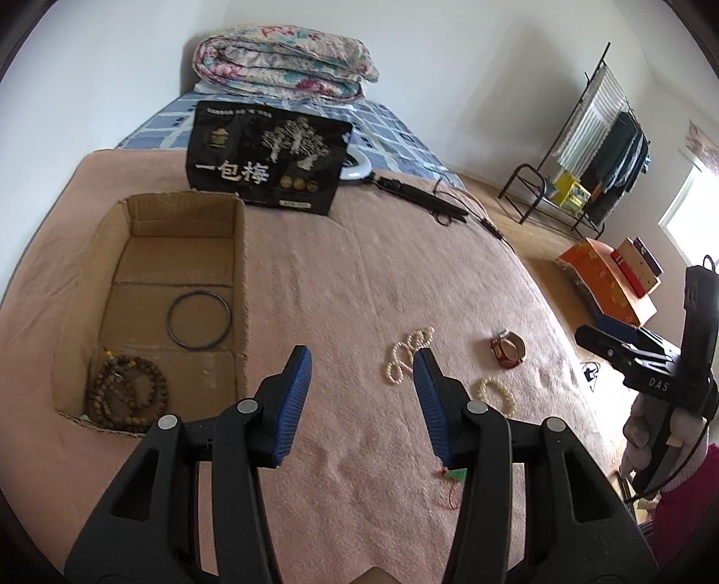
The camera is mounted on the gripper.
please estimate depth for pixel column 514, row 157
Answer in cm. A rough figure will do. ~186 cm
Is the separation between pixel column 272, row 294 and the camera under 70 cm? yes
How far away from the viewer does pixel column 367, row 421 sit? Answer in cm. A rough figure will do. ~24 cm
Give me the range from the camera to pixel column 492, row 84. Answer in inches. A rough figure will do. ~54 in
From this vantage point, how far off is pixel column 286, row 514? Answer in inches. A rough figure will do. ~6 in
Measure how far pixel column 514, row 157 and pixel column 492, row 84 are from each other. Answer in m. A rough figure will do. ~0.70 m
